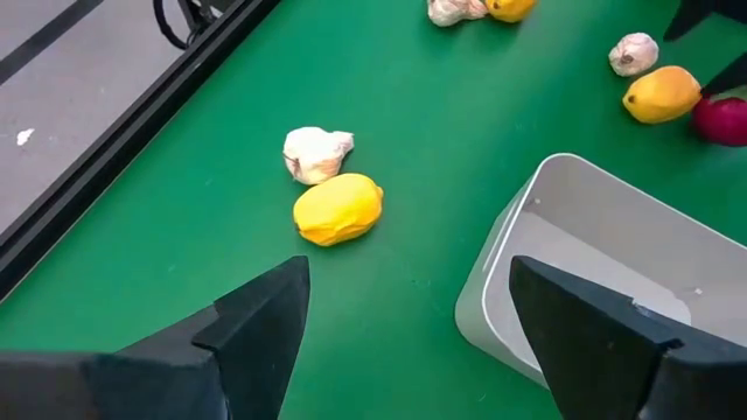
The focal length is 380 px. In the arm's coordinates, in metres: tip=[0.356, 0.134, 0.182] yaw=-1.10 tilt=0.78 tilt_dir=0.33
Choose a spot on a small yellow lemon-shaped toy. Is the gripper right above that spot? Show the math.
Small yellow lemon-shaped toy: pixel (339, 208)
Going straight down, the gripper lands at: (358, 341)
Gap right in the image ≈ -0.019 m
Gap up in the image ≈ 0.085 m
Image right, in the arm's axes = (cos(yaw), sin(yaw)) = (cos(-1.10), sin(-1.10)) = (0.454, -0.891)
Image up, in the arm's axes = (-sin(yaw), cos(yaw)) = (0.891, 0.454)
Move = gap right × image right + gap up × image up = -0.019 × (0.454, -0.891) + 0.085 × (0.891, 0.454) = (0.067, 0.056) m
Goal = tip + move = (0.356, 0.134) + (0.067, 0.056) = (0.423, 0.190) m
Distance to move = √(0.067² + 0.056²) = 0.087 m
Lined up (within 0.02 m)? 0.087 ≥ 0.02, so no
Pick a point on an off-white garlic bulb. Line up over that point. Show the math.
Off-white garlic bulb: pixel (315, 149)
Going straight down, the gripper lands at: (358, 341)
Gap right in the image ≈ -0.038 m
Gap up in the image ≈ 0.130 m
Image right, in the arm's axes = (cos(yaw), sin(yaw)) = (cos(-1.10), sin(-1.10)) = (0.454, -0.891)
Image up, in the arm's axes = (-sin(yaw), cos(yaw)) = (0.891, 0.454)
Move = gap right × image right + gap up × image up = -0.038 × (0.454, -0.891) + 0.130 × (0.891, 0.454) = (0.099, 0.093) m
Goal = tip + move = (0.356, 0.134) + (0.099, 0.093) = (0.455, 0.227) m
Distance to move = √(0.099² + 0.093²) = 0.136 m
Lined up already (within 0.02 m)? 0.136 ≥ 0.02, so no
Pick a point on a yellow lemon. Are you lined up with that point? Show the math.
Yellow lemon: pixel (662, 97)
Going straight down, the gripper lands at: (358, 341)
Gap right in the image ≈ 0.280 m
Gap up in the image ≈ 0.217 m
Image right, in the arm's axes = (cos(yaw), sin(yaw)) = (cos(-1.10), sin(-1.10)) = (0.454, -0.891)
Image up, in the arm's axes = (-sin(yaw), cos(yaw)) = (0.891, 0.454)
Move = gap right × image right + gap up × image up = 0.280 × (0.454, -0.891) + 0.217 × (0.891, 0.454) = (0.320, -0.151) m
Goal = tip + move = (0.356, 0.134) + (0.320, -0.151) = (0.676, -0.017) m
Distance to move = √(0.320² + (-0.151)²) = 0.354 m
Lined up (within 0.02 m)? 0.354 ≥ 0.02, so no
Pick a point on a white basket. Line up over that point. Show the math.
White basket: pixel (579, 221)
Going straight down, the gripper lands at: (358, 341)
Gap right in the image ≈ 0.176 m
Gap up in the image ≈ 0.091 m
Image right, in the arm's axes = (cos(yaw), sin(yaw)) = (cos(-1.10), sin(-1.10)) = (0.454, -0.891)
Image up, in the arm's axes = (-sin(yaw), cos(yaw)) = (0.891, 0.454)
Move = gap right × image right + gap up × image up = 0.176 × (0.454, -0.891) + 0.091 × (0.891, 0.454) = (0.161, -0.116) m
Goal = tip + move = (0.356, 0.134) + (0.161, -0.116) = (0.517, 0.018) m
Distance to move = √(0.161² + (-0.116)²) = 0.198 m
Lined up already (within 0.02 m)? 0.198 ≥ 0.02, so no
